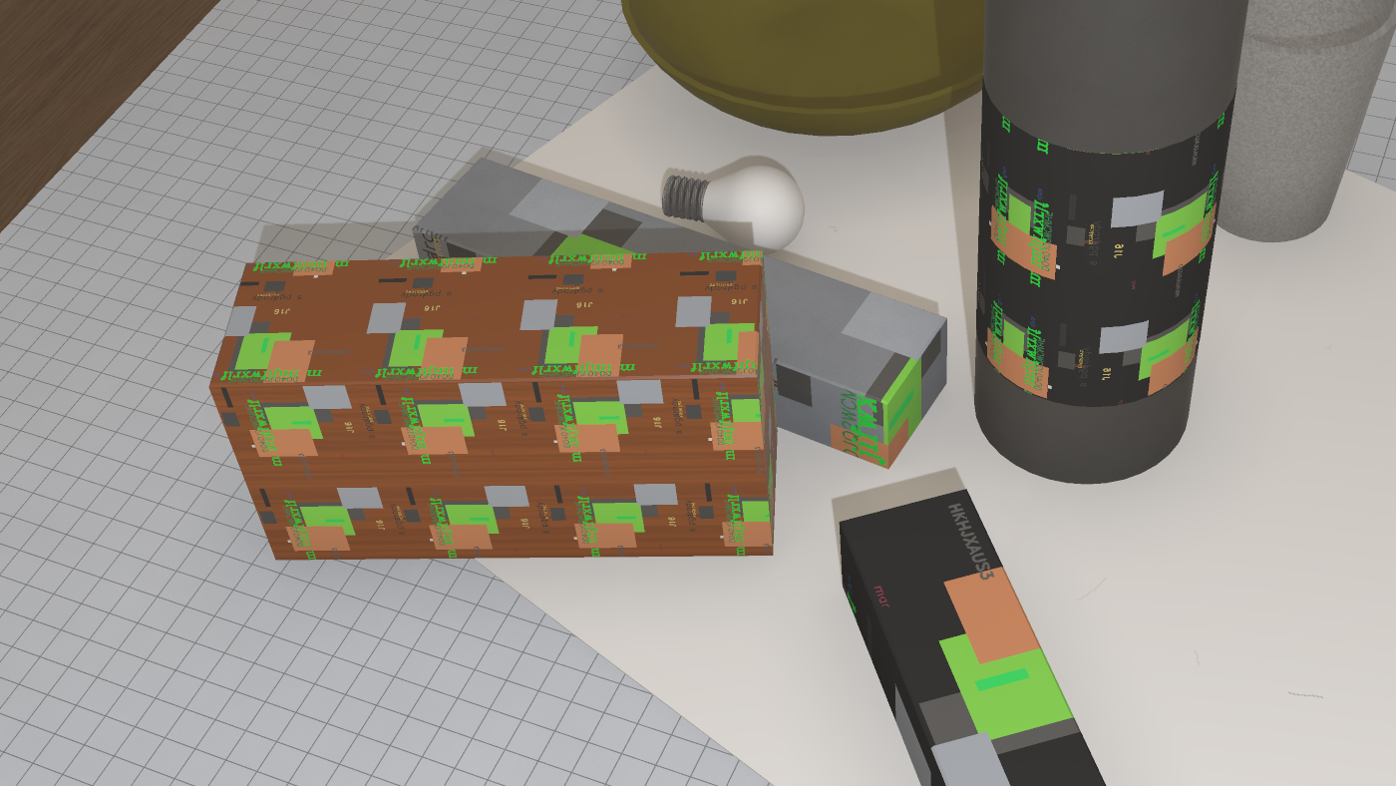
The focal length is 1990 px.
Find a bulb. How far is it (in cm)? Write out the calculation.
Location: (741, 206)
Edge pixels: (668, 177), (803, 222)
Size in pixels = √((803 - 668)² + (222 - 177)²) = 142 px
Real size ≈ 5.7 cm
Distance = focal length · real size / size in pixels = 1990 · 5.7 / 142 = 79.9 cm
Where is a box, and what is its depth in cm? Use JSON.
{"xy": [505, 406], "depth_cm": 63.0}
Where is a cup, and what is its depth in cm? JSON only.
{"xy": [1298, 111], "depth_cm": 70.6}
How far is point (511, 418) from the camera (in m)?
0.634
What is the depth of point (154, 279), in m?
0.803
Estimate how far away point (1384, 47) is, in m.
0.698
